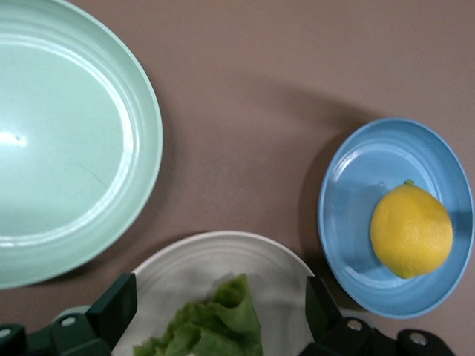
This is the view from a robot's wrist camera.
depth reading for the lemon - 24.4 centimetres
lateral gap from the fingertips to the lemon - right: 15.7 centimetres
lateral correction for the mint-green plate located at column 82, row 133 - left
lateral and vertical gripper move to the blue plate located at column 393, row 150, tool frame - right: 17.4 centimetres; up: 8.3 centimetres
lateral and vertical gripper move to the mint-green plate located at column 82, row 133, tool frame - left: 10.9 centimetres; up: 9.3 centimetres
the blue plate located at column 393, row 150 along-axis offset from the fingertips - 14.9 centimetres
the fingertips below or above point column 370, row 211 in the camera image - below
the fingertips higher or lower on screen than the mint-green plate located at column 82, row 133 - lower
